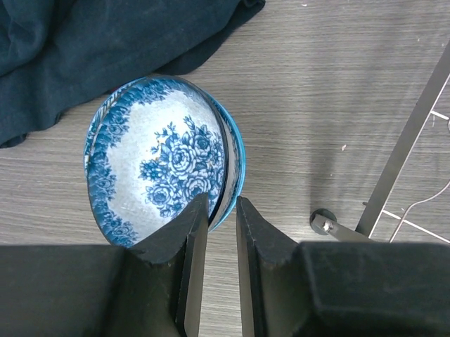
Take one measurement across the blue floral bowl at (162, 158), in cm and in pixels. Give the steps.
Physical span: about 11.9 cm
Edge pixels: (85, 172), (242, 141)
Span in the image = sqrt((242 - 85)^2 + (172 - 141)^2) = 160 px
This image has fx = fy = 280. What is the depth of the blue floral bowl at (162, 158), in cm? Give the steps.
Depth = focal length * physical span / span in the image = 280 * 11.9 / 160 = 20.8 cm
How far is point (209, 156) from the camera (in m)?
0.22
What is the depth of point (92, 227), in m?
0.29
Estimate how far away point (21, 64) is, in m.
0.28
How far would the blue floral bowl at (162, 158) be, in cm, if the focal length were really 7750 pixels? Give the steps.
Depth = focal length * physical span / span in the image = 7750 * 11.9 / 160 = 576.4 cm
